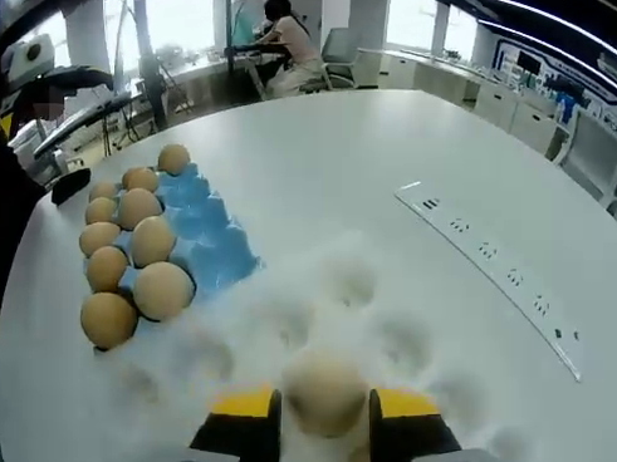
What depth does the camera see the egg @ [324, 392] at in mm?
Roughly 93 mm from the viewpoint.

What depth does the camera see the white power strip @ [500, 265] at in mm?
Roughly 210 mm from the viewpoint.

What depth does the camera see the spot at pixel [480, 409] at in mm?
Roughly 98 mm from the viewpoint.

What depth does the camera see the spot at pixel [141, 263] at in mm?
Roughly 165 mm from the viewpoint.

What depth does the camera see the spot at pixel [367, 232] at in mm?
Roughly 240 mm from the viewpoint.

